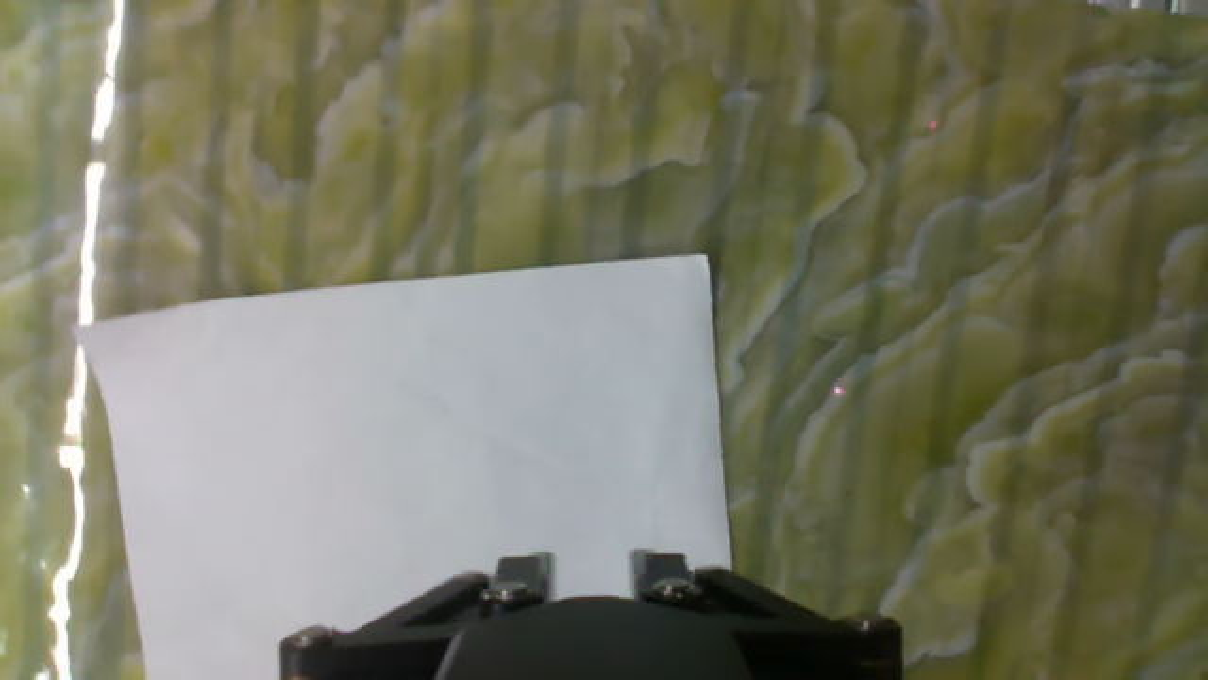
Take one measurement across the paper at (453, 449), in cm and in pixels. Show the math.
Actual size ≈ 29.5 cm
Edge pixels: (124, 511), (716, 400)
Size in pixels = √((716 - 124)² + (511 - 400)²) = 602 px
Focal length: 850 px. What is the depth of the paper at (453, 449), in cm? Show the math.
Distance from the camera = focal length × actual size / size in pixels = 850 × 29.5 / 602 = 41.7 cm
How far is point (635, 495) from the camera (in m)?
0.419
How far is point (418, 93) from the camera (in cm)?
39.7
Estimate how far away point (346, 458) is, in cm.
41.7
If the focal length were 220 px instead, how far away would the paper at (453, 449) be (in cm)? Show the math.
Distance from the camera = focal length × actual size / size in pixels = 220 × 29.5 / 602 = 10.8 cm
